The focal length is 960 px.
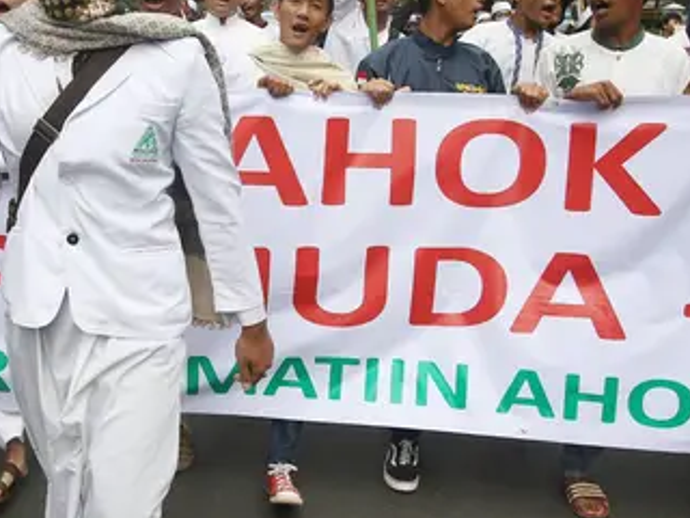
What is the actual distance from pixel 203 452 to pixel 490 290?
4.30 ft

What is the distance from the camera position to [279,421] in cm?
345

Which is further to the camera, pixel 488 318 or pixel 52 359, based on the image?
pixel 488 318

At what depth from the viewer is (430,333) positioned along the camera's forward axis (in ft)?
11.2

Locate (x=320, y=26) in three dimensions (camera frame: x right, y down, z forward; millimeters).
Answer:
(-111, -938, 3923)

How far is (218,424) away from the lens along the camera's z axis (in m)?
4.06

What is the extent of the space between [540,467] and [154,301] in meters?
2.17

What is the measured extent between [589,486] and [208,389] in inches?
54.7

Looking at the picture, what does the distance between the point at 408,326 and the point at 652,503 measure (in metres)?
1.07

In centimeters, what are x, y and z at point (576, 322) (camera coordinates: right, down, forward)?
(78, 22, 338)

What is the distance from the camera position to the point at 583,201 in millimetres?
3361

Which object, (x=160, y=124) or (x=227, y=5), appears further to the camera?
(x=227, y=5)

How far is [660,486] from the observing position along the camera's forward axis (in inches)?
144

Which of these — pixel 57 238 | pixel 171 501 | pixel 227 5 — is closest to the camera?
pixel 57 238

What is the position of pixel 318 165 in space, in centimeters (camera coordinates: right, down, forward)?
(-10, -33, 338)

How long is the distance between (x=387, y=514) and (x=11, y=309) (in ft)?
5.64

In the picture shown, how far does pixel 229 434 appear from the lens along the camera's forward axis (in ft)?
13.0

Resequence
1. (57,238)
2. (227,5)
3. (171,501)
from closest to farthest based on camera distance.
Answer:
(57,238), (171,501), (227,5)

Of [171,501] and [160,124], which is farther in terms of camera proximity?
[171,501]

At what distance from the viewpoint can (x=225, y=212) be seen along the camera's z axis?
2172 millimetres

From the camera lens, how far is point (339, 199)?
3.39 m

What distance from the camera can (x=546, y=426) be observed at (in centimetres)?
339

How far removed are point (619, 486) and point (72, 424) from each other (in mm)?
2290
